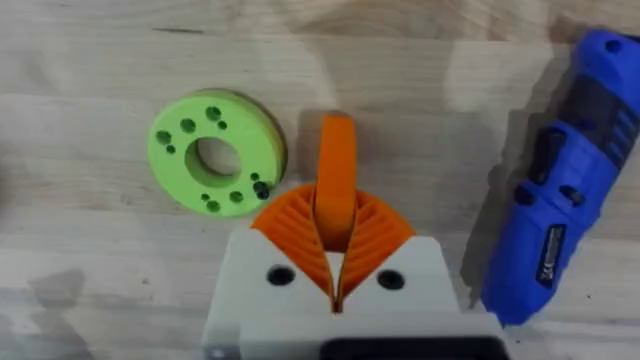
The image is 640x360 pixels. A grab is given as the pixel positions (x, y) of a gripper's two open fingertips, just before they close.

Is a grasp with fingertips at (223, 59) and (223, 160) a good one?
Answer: Yes

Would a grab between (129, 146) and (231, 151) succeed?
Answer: Yes

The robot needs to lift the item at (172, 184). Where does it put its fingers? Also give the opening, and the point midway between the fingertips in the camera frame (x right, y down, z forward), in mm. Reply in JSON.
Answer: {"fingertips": [[151, 102], [219, 150]], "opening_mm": 53, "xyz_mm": [-94, -33, 250]}

